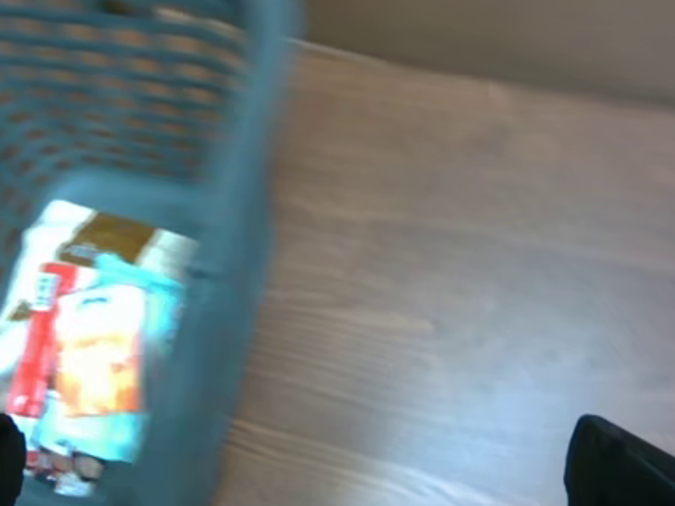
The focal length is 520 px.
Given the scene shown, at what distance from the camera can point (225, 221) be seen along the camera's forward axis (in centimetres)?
19.2

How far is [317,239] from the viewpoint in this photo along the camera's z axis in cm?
48.7

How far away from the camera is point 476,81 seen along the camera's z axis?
53.6 centimetres

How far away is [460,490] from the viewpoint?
41.6 cm

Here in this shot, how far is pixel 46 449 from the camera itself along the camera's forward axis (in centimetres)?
36.3

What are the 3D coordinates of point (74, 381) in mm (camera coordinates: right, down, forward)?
(-206, 100, 382)

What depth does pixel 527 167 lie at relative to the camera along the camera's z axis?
1.653ft

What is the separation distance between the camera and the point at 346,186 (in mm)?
504

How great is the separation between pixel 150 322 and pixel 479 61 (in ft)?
1.344

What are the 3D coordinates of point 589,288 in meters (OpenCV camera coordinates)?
(0.215, 0.031, 0.465)

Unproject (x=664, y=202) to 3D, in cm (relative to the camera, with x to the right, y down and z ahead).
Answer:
(28.9, -4.4, 48.9)

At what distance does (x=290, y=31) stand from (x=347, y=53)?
35.4cm

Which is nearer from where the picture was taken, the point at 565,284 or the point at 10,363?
the point at 10,363

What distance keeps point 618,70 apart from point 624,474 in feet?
1.717

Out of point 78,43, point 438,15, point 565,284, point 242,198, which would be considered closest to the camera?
point 242,198

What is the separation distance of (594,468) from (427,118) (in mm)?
474

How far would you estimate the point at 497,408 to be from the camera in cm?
43.6

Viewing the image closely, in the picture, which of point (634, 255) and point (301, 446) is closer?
point (301, 446)

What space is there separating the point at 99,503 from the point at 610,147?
54.1 cm

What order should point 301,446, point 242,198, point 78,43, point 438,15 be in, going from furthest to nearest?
1. point 438,15
2. point 301,446
3. point 78,43
4. point 242,198

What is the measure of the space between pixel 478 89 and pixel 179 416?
1.485 feet

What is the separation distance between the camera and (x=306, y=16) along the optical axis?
1.793 ft

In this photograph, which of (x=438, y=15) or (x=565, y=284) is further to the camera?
(x=438, y=15)
